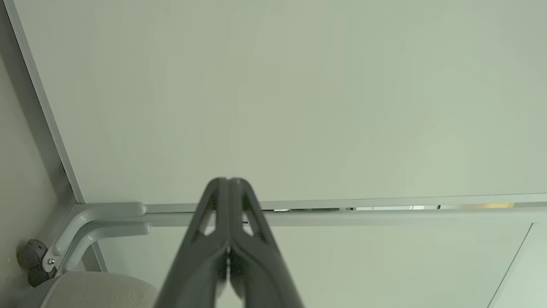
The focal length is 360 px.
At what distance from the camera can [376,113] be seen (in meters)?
0.787

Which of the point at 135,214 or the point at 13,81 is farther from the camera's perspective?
the point at 135,214

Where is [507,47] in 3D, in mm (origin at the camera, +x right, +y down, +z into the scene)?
(426, -195, 727)

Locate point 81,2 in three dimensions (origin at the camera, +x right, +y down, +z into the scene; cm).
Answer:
(-34.9, -28.0, 62.3)

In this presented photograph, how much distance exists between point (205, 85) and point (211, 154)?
0.542 ft

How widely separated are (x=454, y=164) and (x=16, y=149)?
0.969 meters

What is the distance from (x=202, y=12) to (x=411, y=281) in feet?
2.988

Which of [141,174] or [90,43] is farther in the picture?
[141,174]

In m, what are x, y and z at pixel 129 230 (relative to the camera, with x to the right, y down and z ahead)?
(-0.377, 0.200, 0.899)

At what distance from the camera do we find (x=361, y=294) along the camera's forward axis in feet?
3.582

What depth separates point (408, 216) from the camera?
0.944 meters

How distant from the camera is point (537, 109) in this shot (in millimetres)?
802

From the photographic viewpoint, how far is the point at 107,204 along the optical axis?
2.837 ft

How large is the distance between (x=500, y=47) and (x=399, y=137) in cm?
23.8

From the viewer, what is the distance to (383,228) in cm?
96.2

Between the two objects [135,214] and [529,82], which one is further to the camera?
[135,214]

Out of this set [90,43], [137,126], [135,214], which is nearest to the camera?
[90,43]

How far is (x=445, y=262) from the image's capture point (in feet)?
3.407

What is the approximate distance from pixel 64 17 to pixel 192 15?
244mm

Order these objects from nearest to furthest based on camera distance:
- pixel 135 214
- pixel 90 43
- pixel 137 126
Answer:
pixel 90 43, pixel 137 126, pixel 135 214

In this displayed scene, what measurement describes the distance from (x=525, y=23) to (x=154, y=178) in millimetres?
794

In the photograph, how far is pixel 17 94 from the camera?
71.8 cm

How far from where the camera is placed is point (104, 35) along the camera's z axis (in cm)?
65.9
